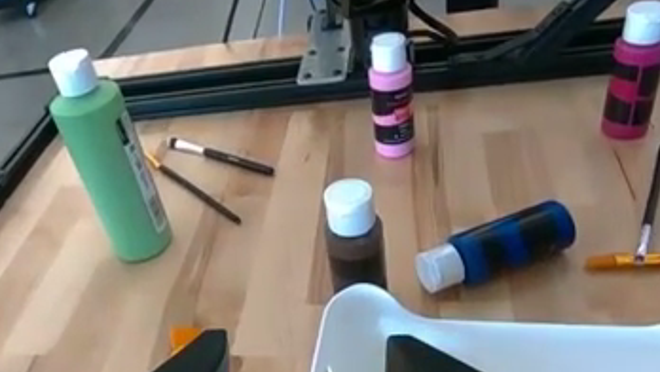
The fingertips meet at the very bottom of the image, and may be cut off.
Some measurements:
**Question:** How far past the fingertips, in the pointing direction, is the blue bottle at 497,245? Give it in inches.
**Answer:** about 10.4 inches

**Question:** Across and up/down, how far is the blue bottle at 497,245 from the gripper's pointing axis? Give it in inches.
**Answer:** right 5.6 inches, down 2.9 inches

